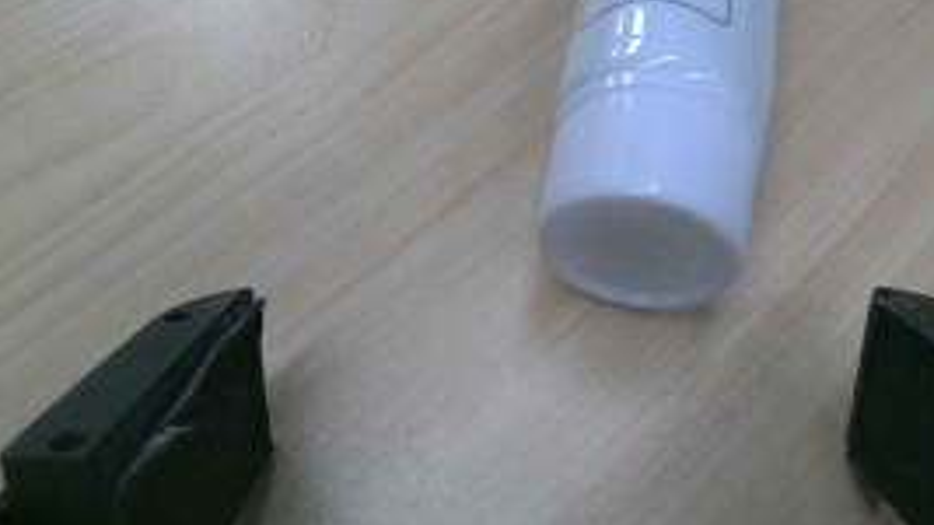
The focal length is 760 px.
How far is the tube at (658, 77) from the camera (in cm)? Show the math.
Physical size ≈ 2.9 cm
Endpoints: (568, 63), (771, 96)
Size in the image = √((771 − 568)² + (96 − 63)²) = 206 px
Depth = focal length × physical size / size in the image = 760 × 2.9 / 206 = 10.7 cm
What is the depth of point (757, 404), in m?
0.107
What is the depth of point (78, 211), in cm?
12.2
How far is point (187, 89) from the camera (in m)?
0.134
